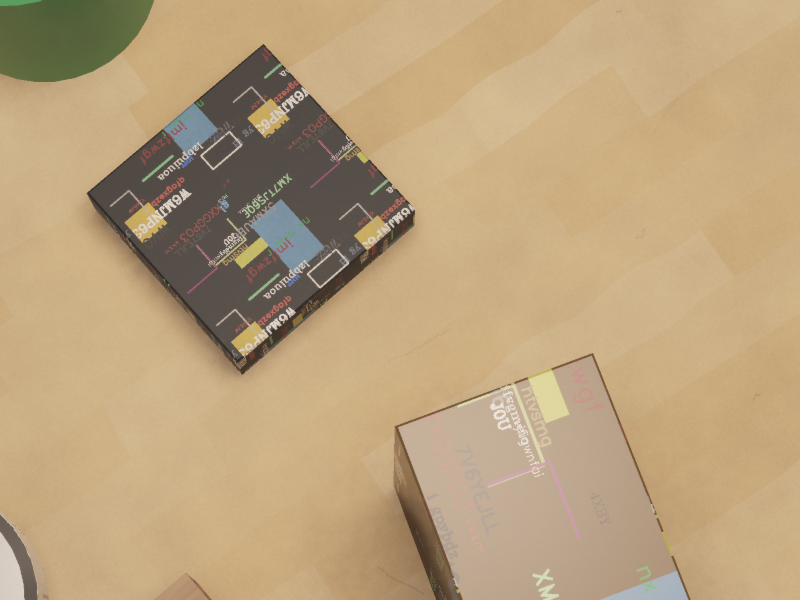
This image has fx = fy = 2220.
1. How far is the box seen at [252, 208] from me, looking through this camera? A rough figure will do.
roughly 811 millimetres
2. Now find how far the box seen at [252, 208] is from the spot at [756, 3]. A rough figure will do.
roughly 213 millimetres
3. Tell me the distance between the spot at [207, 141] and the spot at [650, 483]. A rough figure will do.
roughly 206 millimetres
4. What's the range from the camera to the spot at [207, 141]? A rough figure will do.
roughly 816 millimetres
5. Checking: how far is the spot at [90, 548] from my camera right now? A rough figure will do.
roughly 815 millimetres
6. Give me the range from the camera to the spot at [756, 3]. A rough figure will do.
roughly 857 millimetres
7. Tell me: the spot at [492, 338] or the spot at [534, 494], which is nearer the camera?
the spot at [534, 494]
